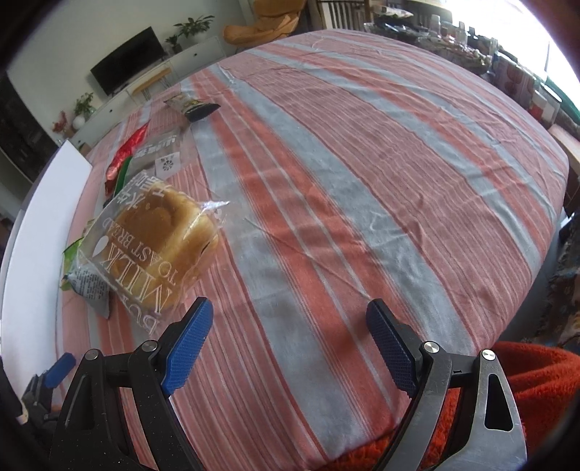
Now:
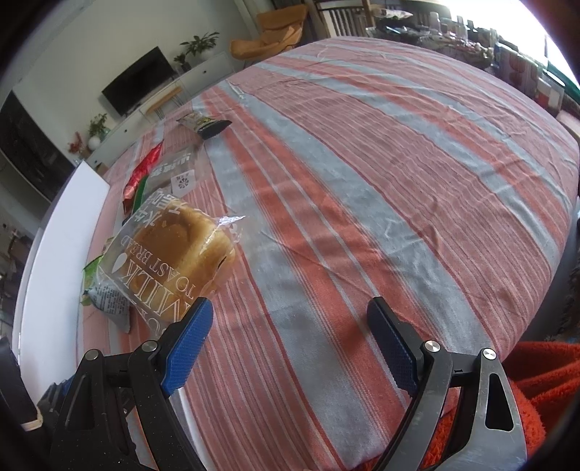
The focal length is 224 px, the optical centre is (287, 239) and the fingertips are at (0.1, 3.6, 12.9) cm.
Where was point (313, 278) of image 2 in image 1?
[296, 267]
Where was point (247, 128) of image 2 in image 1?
[236, 112]
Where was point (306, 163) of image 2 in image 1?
[293, 152]
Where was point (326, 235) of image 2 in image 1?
[310, 224]
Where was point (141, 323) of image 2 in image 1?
[121, 309]
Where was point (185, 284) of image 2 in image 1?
[168, 270]
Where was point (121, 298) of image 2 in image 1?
[101, 283]
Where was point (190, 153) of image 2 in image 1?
[175, 135]
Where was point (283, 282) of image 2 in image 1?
[266, 270]
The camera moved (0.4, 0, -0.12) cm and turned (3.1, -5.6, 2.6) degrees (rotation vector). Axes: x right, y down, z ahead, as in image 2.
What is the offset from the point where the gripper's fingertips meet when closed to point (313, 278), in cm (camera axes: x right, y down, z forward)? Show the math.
In image 1: (296, 267)
Lens distortion: small
Without the rotation = (296, 267) rotated by (-3.1, 5.6, -2.6) degrees = (320, 279)
Disparity in x = 320 - 313 = 7 px, too small to triangulate
Estimated depth ≈ 13.6 cm
Right of the camera = (x - centre x) × depth / focal length = (313 - 287) × 13.6 / 224 = 1.6 cm
Down from the camera = (y - centre y) × depth / focal length = (278 - 239) × 13.6 / 224 = 2.4 cm
From the fingertips = (right, down, depth) - fingertips = (1.6, 2.4, 13.6) - (0.1, 3.6, 12.9) = (1.5, -1.2, 0.7) cm
Would the fingertips close on that exact spot? maybe
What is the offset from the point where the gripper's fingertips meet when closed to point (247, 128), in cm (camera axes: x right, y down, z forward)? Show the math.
In image 1: (236, 112)
Lens distortion: too large to triangulate
Estimated depth ≈ 26.1 cm
Right of the camera ≈ -5.1 cm
Down from the camera ≈ -14.4 cm
From the fingertips = (right, down, depth) - fingertips = (-5.1, -14.4, 26.1) - (0.1, 3.6, 12.9) = (-5.2, -18.0, 13.2) cm
Would the fingertips close on that exact spot? no
